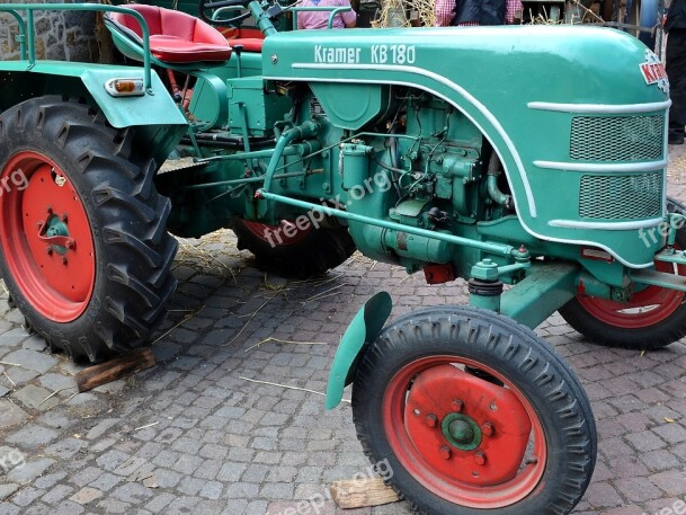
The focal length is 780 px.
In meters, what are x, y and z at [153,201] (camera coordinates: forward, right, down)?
(3.32, -0.81, -0.24)

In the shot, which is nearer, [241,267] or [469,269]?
[469,269]

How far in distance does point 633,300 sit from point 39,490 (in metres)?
2.63

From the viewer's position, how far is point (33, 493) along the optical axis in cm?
273

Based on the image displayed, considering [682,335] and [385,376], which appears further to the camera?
[682,335]

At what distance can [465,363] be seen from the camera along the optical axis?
2.42 m

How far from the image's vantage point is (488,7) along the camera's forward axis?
6308 millimetres

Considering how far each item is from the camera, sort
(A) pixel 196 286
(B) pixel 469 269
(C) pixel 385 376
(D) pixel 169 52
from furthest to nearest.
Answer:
(A) pixel 196 286, (D) pixel 169 52, (B) pixel 469 269, (C) pixel 385 376

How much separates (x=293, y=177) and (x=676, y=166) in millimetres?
4865

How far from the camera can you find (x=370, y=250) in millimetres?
3391

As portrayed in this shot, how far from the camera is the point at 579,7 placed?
858cm

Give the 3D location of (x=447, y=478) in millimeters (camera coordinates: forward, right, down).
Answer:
(2577, 348, 732)

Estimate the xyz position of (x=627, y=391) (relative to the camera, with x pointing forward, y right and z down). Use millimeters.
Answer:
(3375, 1243, 585)

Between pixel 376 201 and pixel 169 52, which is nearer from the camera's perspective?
pixel 376 201

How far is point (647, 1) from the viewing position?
8.70m

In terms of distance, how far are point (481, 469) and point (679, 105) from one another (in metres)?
6.61

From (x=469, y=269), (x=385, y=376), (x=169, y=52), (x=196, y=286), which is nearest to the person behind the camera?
(x=385, y=376)

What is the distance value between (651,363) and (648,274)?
0.89 metres

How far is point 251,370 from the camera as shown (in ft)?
11.9

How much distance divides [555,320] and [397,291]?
94 cm

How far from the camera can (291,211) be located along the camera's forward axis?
12.6 ft

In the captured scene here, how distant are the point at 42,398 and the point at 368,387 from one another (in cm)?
157

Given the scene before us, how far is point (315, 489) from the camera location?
275 centimetres
